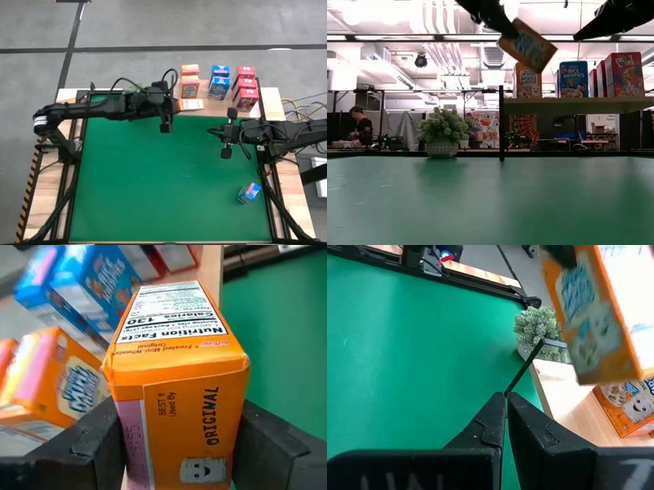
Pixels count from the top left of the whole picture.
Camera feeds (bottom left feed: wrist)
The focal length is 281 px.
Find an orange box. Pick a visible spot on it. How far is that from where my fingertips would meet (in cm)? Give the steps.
Where the fingertips would meet: at (174, 400), depth ≈ 11.0 cm
Orange box: at (176, 375), depth ≈ 7.3 cm
Ahead = object depth - fingertip depth = 7.3 - 11.0 = -3.7 cm
Right of the fingertips ≈ -0.3 cm
Down from the fingertips ≈ -1.3 cm
Straight-line distance = sqrt(ahead^2 + right^2 + down^2) = sqrt((-3.7)^2 + (-0.3)^2 + (-1.3)^2) = 3.9 cm
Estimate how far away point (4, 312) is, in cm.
299.0
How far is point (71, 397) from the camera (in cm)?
21.9
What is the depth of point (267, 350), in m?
0.415
